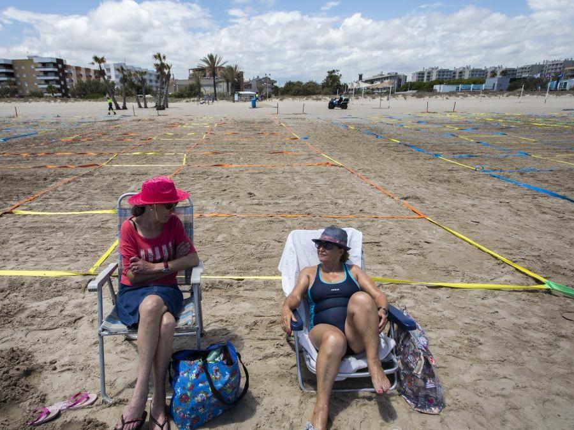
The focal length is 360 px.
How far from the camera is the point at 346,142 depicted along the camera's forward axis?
1362 centimetres

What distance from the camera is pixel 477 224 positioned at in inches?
218

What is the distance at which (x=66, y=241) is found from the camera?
461 centimetres

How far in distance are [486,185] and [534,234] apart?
266cm

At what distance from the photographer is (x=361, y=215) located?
5.79m

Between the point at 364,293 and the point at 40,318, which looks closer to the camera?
the point at 364,293

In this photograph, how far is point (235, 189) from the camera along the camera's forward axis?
23.4ft

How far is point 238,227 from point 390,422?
3462 mm

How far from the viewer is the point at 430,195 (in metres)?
6.94

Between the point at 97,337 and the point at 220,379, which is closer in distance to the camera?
the point at 220,379

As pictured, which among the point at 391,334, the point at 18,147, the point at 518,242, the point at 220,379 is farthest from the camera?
the point at 18,147

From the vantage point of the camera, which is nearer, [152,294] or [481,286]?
[152,294]

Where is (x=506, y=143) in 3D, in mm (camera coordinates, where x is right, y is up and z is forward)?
(7679, 2539, 13448)

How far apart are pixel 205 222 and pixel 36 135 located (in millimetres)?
14760

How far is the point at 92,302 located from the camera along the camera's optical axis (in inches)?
131

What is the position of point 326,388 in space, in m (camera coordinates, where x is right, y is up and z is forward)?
(0.23, -1.05, 2.23)

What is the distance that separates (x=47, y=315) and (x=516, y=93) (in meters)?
70.3

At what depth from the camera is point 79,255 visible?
166 inches

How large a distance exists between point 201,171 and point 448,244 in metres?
5.76

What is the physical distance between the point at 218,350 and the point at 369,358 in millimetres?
963

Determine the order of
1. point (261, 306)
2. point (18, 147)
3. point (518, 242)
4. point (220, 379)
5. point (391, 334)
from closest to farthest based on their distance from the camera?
point (220, 379) → point (391, 334) → point (261, 306) → point (518, 242) → point (18, 147)

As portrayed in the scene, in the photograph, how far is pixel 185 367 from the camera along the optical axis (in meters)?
2.20

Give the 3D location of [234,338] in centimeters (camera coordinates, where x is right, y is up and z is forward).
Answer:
(-44, -101, 295)
